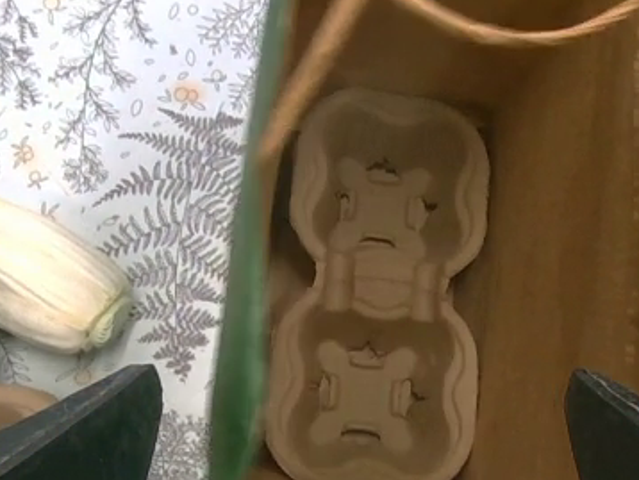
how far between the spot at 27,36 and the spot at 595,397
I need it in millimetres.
400 mm
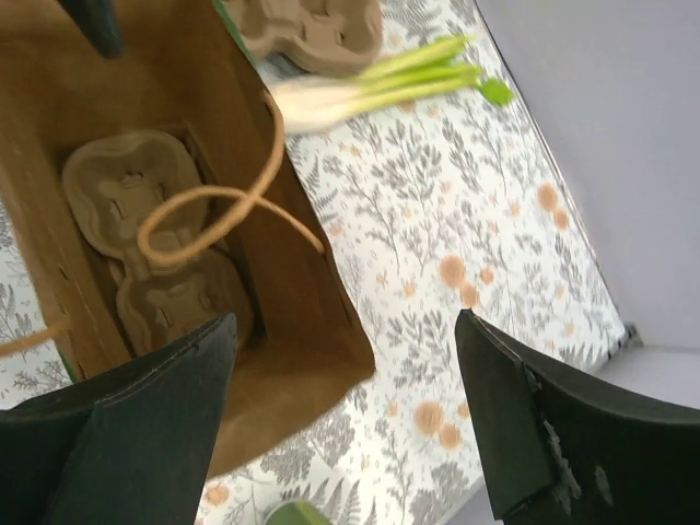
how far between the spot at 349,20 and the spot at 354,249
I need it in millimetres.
253 mm
